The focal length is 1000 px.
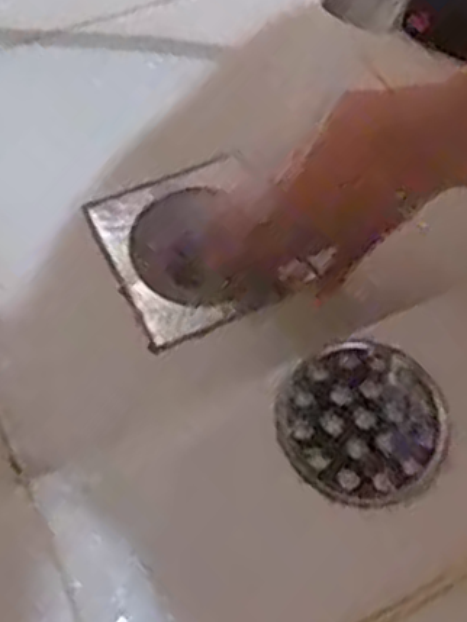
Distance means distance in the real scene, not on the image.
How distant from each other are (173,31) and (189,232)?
157 mm

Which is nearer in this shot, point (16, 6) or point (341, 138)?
point (341, 138)

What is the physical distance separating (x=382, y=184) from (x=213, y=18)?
6.92 inches

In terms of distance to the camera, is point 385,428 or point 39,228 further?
point 39,228

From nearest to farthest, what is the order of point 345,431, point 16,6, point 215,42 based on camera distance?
point 345,431, point 215,42, point 16,6

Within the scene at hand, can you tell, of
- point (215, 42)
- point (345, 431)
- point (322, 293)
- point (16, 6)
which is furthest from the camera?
point (16, 6)

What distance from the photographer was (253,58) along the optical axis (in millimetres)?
630

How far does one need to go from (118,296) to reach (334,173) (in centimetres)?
14.3

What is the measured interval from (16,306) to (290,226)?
15.6cm

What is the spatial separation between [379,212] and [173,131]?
140 mm

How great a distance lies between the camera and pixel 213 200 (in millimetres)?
583

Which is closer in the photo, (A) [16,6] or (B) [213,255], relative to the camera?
(B) [213,255]

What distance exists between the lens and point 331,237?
0.557 m

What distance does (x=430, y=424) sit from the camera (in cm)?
43.5

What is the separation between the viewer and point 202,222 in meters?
0.577

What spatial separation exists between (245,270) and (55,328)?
4.20 inches

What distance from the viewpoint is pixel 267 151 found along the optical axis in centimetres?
59.6

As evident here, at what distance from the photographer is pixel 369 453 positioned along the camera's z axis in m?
0.428

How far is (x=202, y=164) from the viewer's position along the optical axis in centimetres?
59.7

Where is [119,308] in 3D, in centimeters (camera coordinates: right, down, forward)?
(-6.1, -0.2, 54.9)

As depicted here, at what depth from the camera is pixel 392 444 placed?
430 mm

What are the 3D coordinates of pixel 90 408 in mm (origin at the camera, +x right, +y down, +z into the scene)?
(-71, 47, 513)

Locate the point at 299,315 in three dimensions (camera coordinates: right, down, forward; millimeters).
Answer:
(35, 2, 536)
